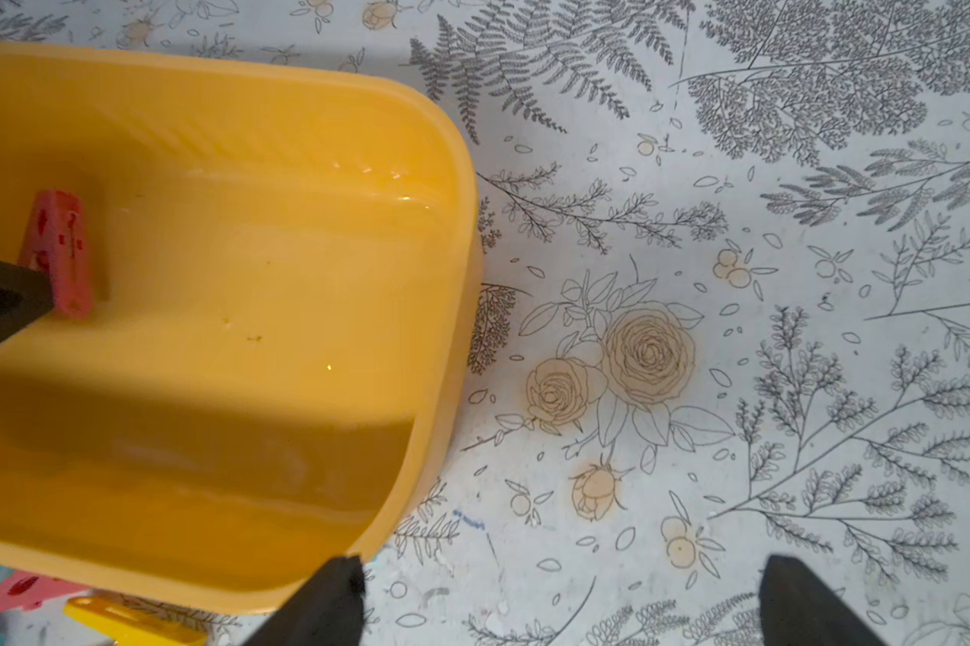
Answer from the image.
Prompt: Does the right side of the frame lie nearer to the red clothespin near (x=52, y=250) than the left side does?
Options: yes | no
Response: no

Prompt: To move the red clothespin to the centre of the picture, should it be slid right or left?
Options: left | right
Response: right

